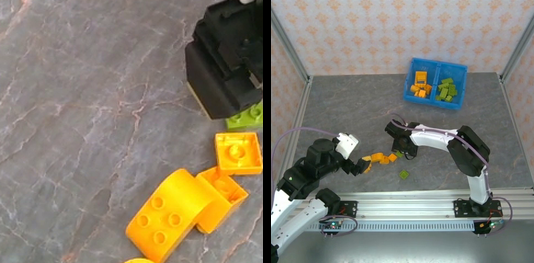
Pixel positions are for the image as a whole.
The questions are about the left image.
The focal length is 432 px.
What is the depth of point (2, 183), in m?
0.338
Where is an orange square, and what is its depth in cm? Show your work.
Pixel: (239, 152)
Edges: (216, 154), (261, 154)
Size in the image = 261 - 216 = 45 px
Actual size: about 3.4 cm
Distance from the camera = focal length * actual size / size in the image = 432 * 3.4 / 45 = 32.6 cm
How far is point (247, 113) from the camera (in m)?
0.341
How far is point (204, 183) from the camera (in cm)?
29.5
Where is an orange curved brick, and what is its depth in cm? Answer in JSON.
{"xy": [170, 215], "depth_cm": 27.9}
